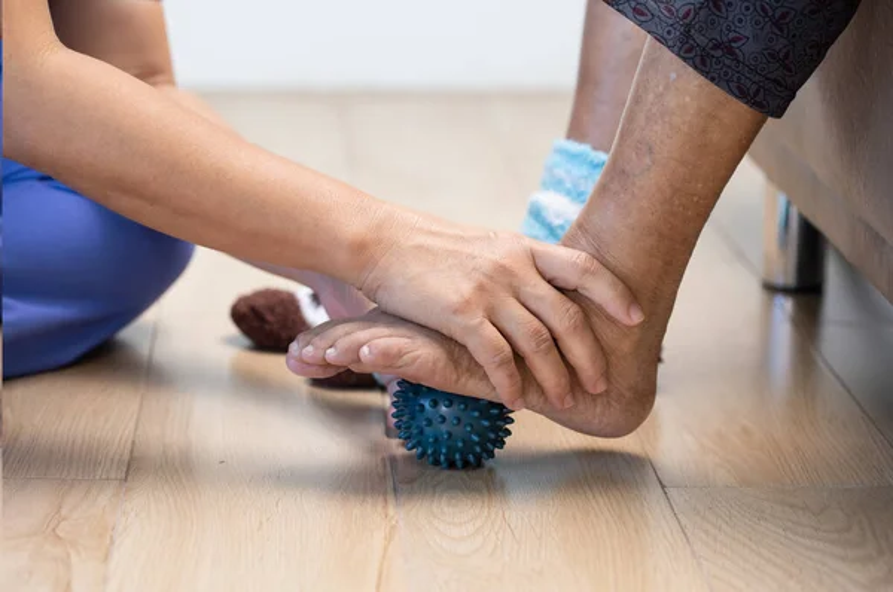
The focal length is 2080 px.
Distance of the blue spiky massage ball at column 450, row 426 from the lens? In metres, please. No need to be exact. It's about 1.3 metres away.
Need depth of pixel column 643, row 5 from the camera. In metres, please. No need to be exact. Approximately 1.2 metres.
Checking: how far is pixel column 320, row 445 from my camera right now? In metres, please. No need to be exact. Maybe 1.4 metres.
Tell me the distance from the viewpoint to pixel column 210, row 268. In metres, please. No need to be exact. About 1.8 metres.
How much distance separates the camera from pixel column 356, row 241? In metres, please. No need to be exact. Its depth is about 1.3 metres.
Length of the straight line joining pixel column 643, row 5 and the blue spiky massage ball at column 450, row 426? In metres, please. No need to be exact. That's roughly 0.3 metres.
